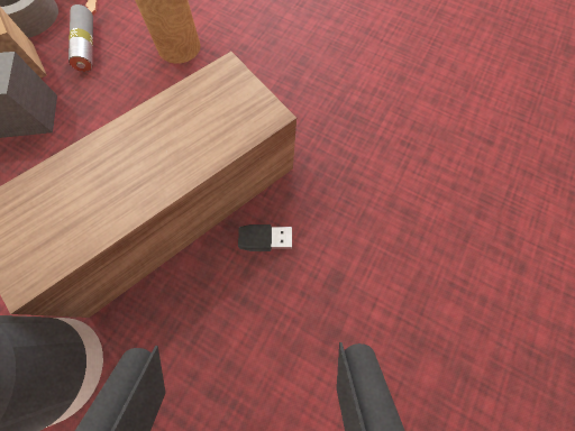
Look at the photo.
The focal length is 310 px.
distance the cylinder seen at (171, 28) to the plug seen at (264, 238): 152 millimetres
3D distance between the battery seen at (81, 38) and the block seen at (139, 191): 160 millimetres
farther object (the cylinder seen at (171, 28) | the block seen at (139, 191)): The cylinder
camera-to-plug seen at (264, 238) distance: 179 millimetres
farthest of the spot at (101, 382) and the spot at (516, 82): The spot at (516, 82)
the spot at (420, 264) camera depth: 185 millimetres
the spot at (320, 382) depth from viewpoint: 163 millimetres
